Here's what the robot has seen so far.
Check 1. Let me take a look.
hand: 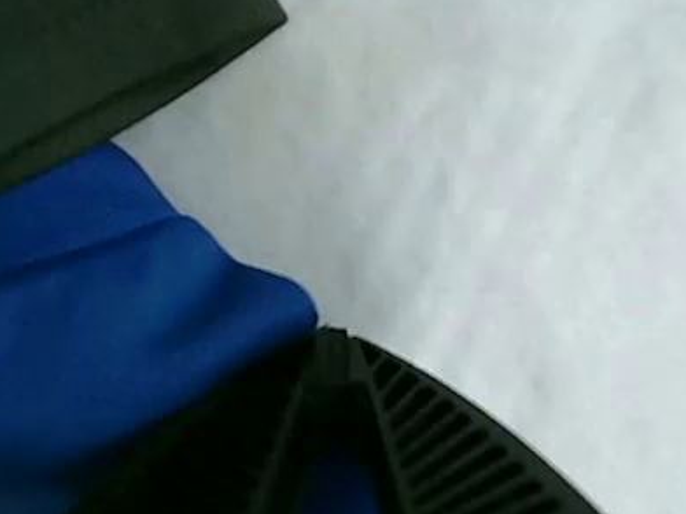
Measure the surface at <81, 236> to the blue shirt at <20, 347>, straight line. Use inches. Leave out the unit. 0.6
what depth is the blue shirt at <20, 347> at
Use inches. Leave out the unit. 4.1
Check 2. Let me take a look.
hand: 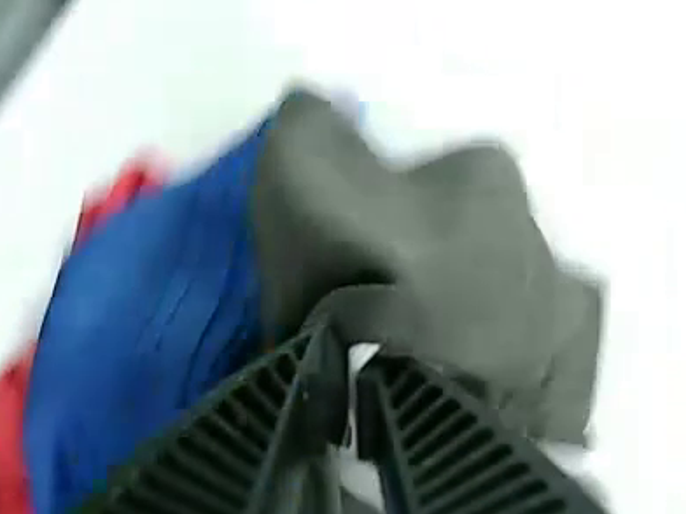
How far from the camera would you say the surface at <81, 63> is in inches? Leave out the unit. 15.5
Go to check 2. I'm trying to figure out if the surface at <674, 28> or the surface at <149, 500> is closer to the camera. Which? surface at <149, 500>
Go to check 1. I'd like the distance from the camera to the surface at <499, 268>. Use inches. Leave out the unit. 5.0
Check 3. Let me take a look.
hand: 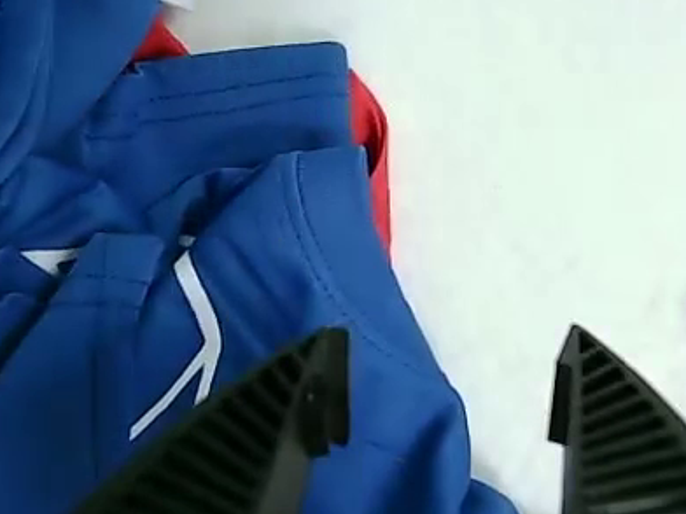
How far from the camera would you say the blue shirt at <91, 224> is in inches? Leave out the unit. 7.8
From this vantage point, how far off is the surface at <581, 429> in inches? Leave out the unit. 4.0
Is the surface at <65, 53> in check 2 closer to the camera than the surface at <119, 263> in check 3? No
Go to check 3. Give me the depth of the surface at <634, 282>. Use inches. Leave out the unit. 8.7
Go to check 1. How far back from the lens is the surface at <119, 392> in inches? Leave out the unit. 4.3
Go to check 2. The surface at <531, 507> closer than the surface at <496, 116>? Yes
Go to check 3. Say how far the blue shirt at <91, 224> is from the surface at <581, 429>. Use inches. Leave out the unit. 5.4
